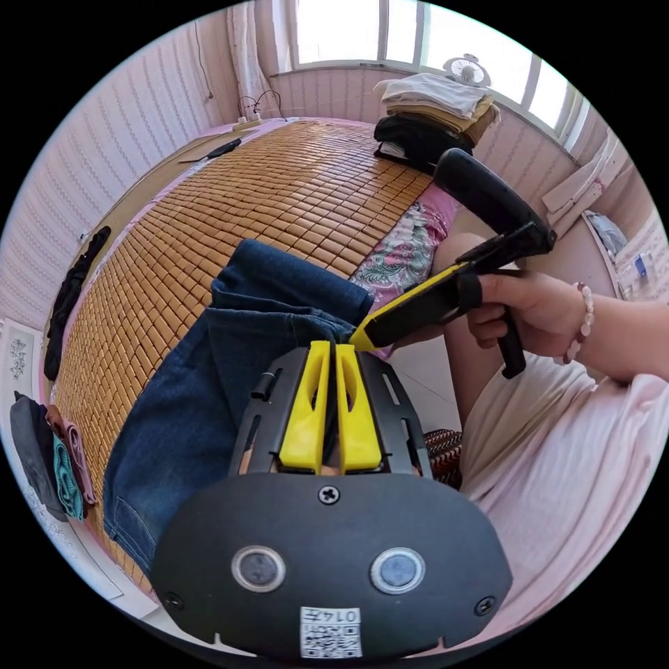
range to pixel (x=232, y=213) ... 41.3 cm
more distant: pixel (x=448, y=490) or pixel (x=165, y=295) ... Pixel (x=165, y=295)
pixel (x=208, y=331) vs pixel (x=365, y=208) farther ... Pixel (x=365, y=208)
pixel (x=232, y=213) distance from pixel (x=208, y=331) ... 34.9 cm
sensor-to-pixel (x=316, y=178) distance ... 44.4 cm
